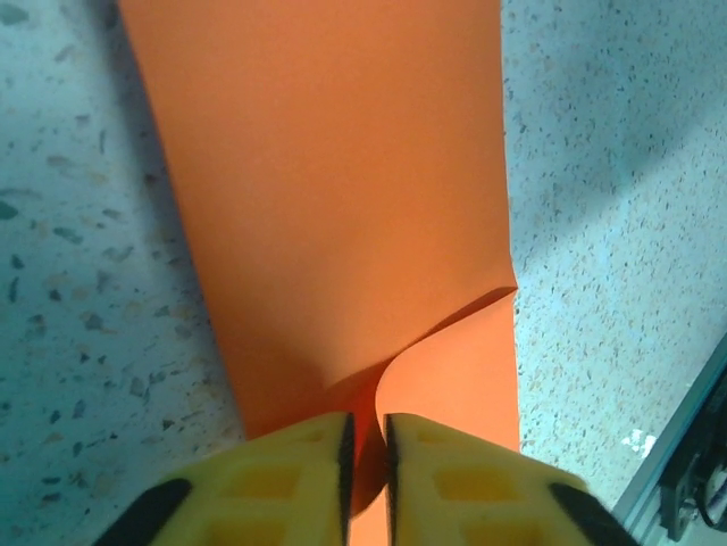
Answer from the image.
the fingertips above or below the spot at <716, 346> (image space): below
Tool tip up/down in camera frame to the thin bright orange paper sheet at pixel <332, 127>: up
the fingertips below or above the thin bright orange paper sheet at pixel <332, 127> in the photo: below
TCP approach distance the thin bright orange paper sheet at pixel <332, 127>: 2.9 cm
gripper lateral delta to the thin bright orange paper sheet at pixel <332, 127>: 0.8 cm to the left
